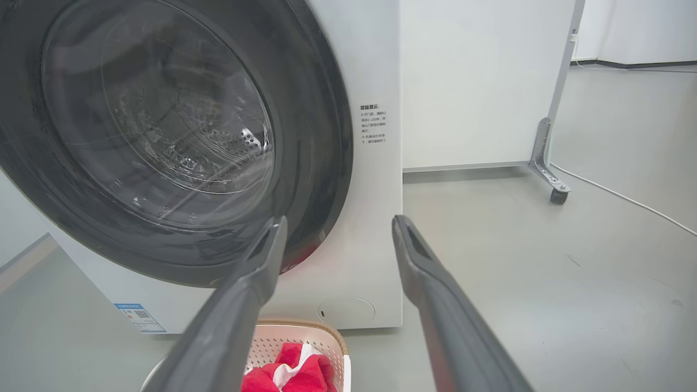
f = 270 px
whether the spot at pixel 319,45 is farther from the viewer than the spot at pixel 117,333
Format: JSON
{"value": false}

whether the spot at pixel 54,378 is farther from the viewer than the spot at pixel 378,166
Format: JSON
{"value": true}

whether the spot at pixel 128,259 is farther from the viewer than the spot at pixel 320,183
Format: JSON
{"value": true}

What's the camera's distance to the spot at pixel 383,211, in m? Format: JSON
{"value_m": 0.412}

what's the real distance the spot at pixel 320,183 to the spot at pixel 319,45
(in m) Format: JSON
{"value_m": 0.152}

